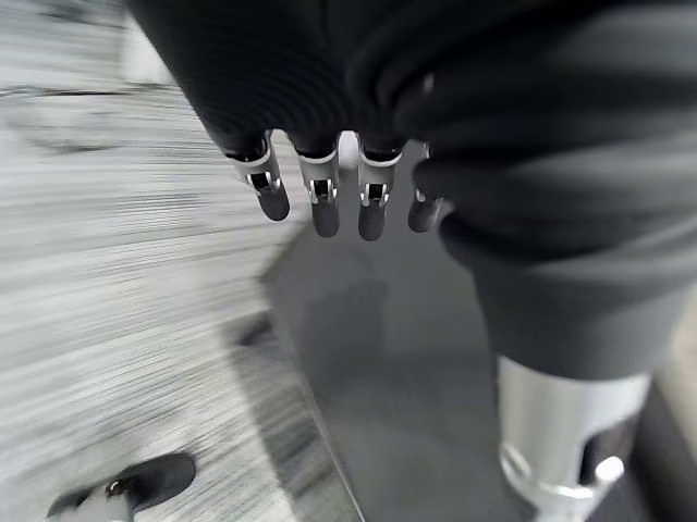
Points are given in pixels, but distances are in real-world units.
distance the spot at pixel <166, 360> and the spot at pixel <570, 164>
Answer:
65.7 cm
If I drew a straight line from the spot at pixel <365, 369> to the spot at pixel <228, 485>, how long would it be?
Answer:
34.5 cm
How far is the spot at pixel <228, 485> from where the picture was taken?
Answer:
55.8 cm
